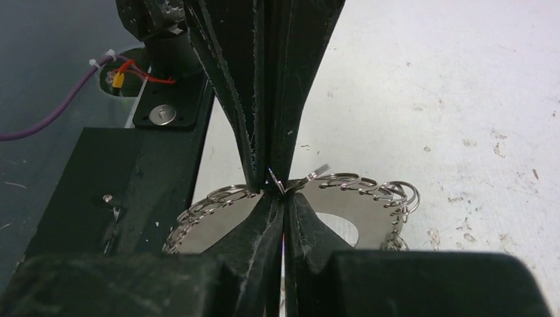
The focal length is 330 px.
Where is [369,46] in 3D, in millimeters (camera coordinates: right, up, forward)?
(123, 154, 446)

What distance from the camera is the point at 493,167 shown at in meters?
0.330

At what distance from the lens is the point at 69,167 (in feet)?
1.121

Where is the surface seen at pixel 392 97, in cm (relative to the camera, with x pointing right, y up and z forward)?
(13.5, 7.3, 38.9)

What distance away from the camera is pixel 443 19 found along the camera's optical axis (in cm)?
47.7

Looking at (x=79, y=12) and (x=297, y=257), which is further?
(x=79, y=12)

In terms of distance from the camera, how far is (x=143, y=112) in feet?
1.232

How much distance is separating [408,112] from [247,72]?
1.043 feet

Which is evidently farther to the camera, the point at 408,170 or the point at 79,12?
the point at 79,12

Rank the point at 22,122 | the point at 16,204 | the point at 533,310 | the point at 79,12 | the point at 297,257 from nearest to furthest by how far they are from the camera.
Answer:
the point at 533,310 → the point at 297,257 → the point at 16,204 → the point at 22,122 → the point at 79,12

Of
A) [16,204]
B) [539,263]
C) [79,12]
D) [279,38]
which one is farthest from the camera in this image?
[79,12]

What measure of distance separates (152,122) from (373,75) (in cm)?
27.1

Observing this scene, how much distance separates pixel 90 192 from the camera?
0.323m

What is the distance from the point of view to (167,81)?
39.3 cm

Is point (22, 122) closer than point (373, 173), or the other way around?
point (373, 173)

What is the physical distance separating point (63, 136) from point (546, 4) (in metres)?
0.701

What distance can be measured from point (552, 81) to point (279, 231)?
1.533 ft

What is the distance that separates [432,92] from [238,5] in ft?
1.192

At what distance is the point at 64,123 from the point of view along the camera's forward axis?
0.378 metres

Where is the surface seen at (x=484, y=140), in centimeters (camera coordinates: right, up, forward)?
(22.4, 1.9, 35.0)

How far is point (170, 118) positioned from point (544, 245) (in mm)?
388

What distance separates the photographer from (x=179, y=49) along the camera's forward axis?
0.368 metres

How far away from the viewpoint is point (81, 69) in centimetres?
42.8
